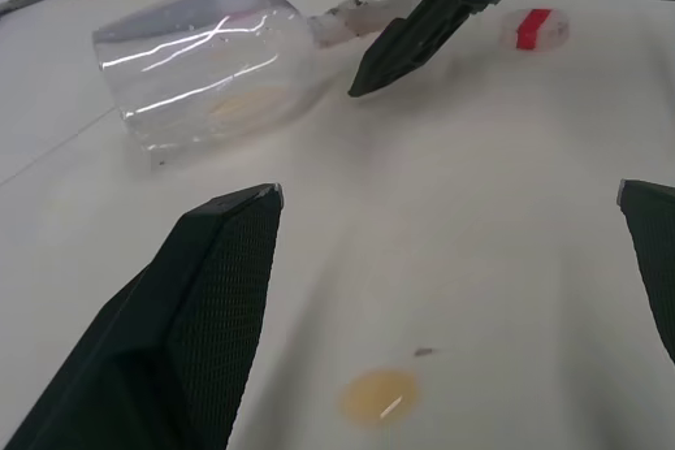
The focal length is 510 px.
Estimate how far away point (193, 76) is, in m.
0.228
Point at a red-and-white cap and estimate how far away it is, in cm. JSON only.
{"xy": [533, 30], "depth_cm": 29.8}
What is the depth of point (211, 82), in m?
0.231
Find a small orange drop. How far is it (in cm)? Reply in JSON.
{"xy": [379, 396], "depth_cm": 14.0}
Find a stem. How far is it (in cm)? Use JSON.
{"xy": [342, 16], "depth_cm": 30.0}
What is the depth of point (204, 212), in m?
0.079
